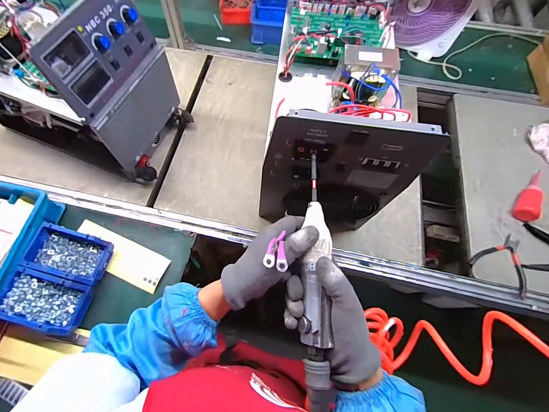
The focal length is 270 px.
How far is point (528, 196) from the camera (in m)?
0.692
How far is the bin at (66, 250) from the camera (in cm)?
62.8
